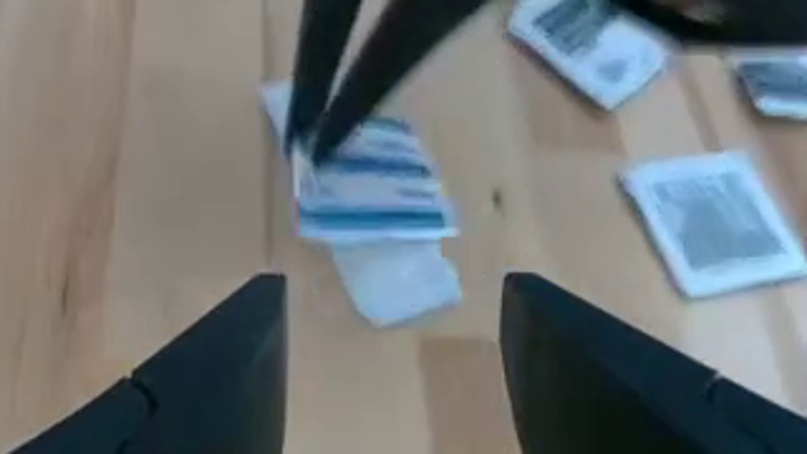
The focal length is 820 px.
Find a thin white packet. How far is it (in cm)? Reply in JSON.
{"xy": [727, 240], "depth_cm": 28.1}
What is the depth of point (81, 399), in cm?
20.2
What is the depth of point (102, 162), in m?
0.242
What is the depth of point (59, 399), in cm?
20.1
